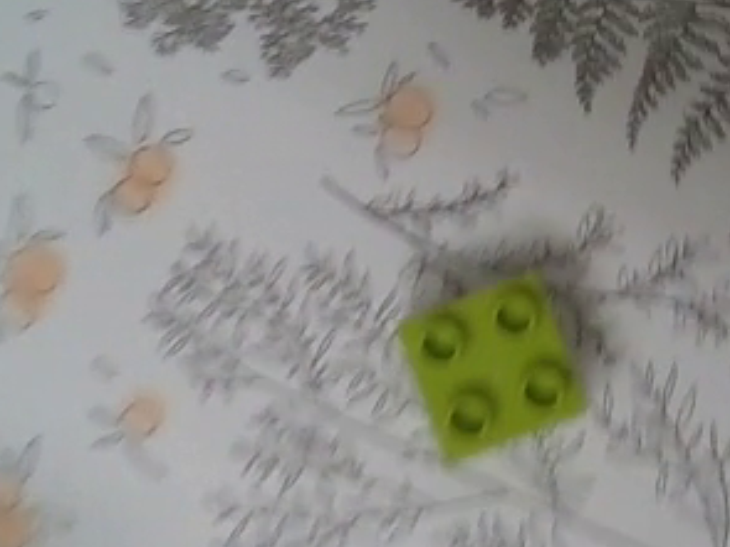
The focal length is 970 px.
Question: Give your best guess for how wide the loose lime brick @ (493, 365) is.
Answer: 3.2 centimetres.

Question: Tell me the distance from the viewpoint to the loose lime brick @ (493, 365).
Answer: 20.0 centimetres.

